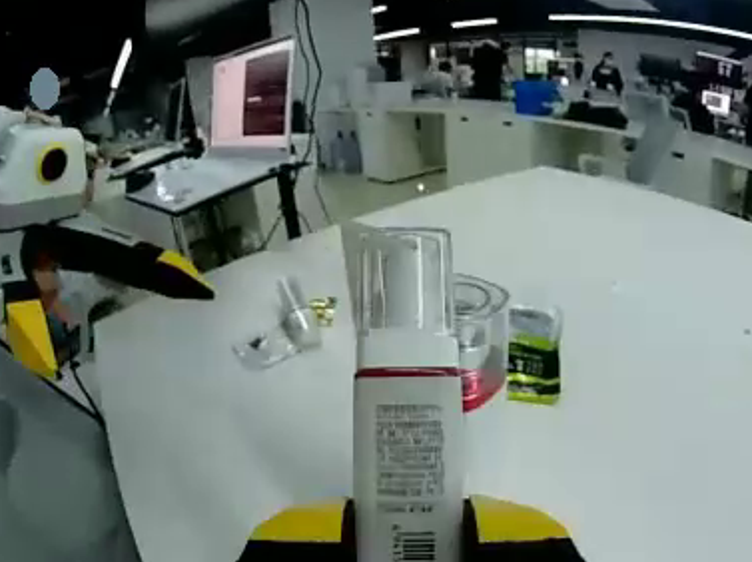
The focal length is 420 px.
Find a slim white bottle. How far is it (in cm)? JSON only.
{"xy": [409, 477], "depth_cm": 9.9}
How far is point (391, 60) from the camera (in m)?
4.684
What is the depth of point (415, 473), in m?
0.100
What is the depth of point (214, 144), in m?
0.861
